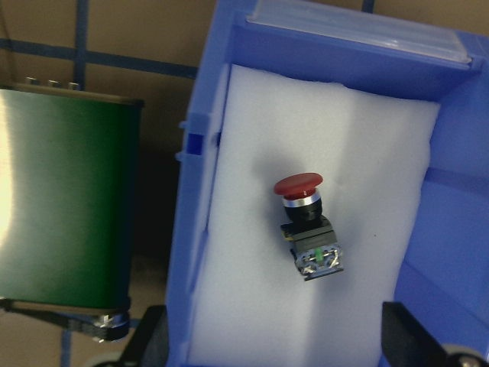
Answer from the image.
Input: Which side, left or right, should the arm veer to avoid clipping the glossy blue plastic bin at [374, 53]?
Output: left
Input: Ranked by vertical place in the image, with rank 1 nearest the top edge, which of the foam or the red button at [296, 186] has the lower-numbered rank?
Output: the red button
